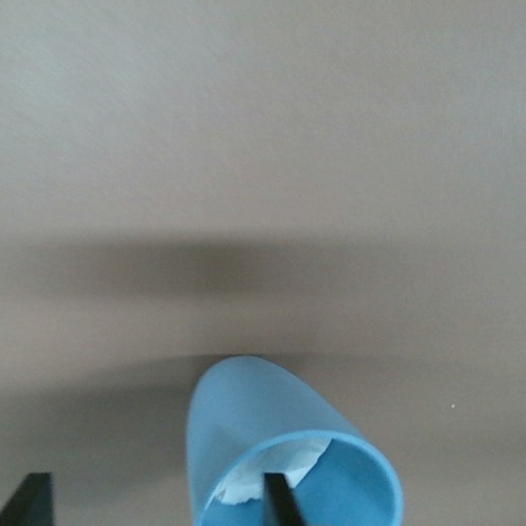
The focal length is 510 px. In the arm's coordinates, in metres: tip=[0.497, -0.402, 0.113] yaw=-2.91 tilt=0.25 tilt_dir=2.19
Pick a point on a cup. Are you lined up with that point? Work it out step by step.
Cup: at (253, 408)
Where the gripper would land: (147, 349)
Gap right in the image ~ 0.043 m
Gap up in the image ~ 0.000 m
Image right, in the arm's axes = (cos(yaw), sin(yaw)) = (cos(-2.91), sin(-2.91)) = (-0.973, -0.230)
Image up, in the arm's axes = (-sin(yaw), cos(yaw)) = (0.230, -0.973)
Move = gap right * image right + gap up * image up = 0.043 * (-0.973, -0.230) + 0.000 * (0.230, -0.973) = (-0.042, -0.010) m
Goal = tip + move = (0.497, -0.402) + (-0.042, -0.010) = (0.455, -0.412) m
Length of the move = sqrt((-0.042)**2 + (-0.010)**2) = 0.043 m
Lined up (within 0.02 m)? 0.043 >= 0.02, so no
